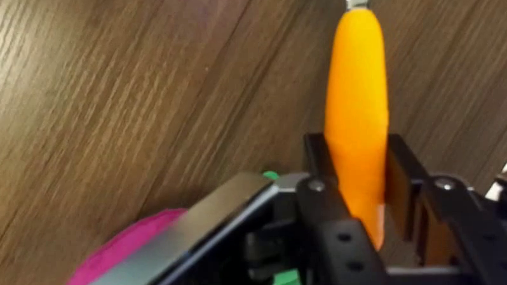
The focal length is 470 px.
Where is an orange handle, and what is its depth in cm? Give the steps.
Location: (358, 95)
Edge pixels: (324, 126), (388, 129)
Apparent size = sqrt((388 - 324)^2 + (129 - 126)^2) = 64 px
True size ≈ 2.2 cm
Distance = focal length * true size / apparent size = 470 * 2.2 / 64 = 16.2 cm
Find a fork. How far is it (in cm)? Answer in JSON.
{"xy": [357, 63], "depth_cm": 16.3}
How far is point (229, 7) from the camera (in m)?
0.21
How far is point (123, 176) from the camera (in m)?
0.22
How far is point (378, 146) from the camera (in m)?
0.16
